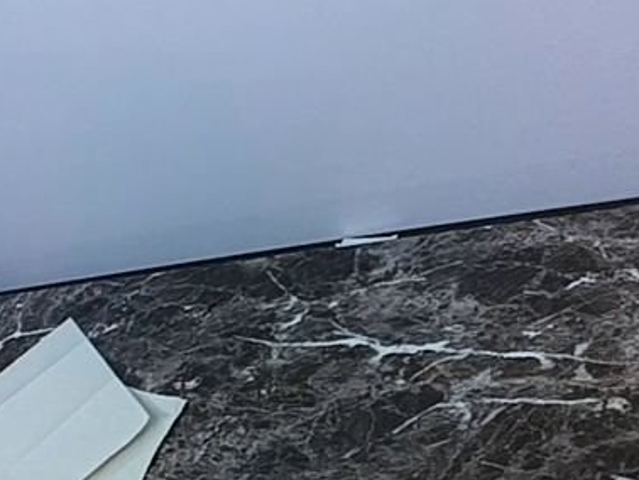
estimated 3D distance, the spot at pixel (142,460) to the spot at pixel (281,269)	9.4 inches
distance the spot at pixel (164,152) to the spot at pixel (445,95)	11.5 inches
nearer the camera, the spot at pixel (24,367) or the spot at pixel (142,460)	the spot at pixel (142,460)
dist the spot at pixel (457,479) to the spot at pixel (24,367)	19.1 inches
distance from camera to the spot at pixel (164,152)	23.4 inches
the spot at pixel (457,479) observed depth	13.6 inches
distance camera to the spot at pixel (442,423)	15.2 inches
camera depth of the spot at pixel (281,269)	23.1 inches
